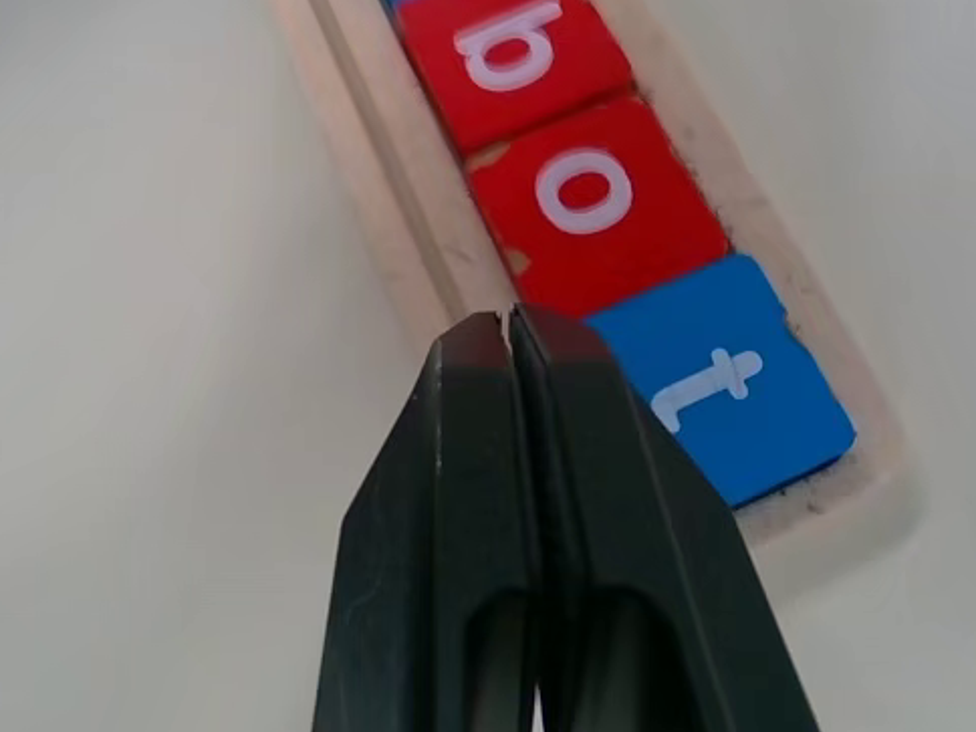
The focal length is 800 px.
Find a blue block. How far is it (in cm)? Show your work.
Pixel: (704, 345)
Opposite edges: (667, 283), (785, 483)
Size in the image = √((785 − 667)² + (483 − 283)²) = 232 px
Real size ≈ 3.0 cm
Depth = focal length × real size / size in the image = 800 × 3.0 / 232 = 10.3 cm
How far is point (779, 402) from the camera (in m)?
0.10
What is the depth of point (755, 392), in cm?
10.3
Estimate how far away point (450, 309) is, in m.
0.12
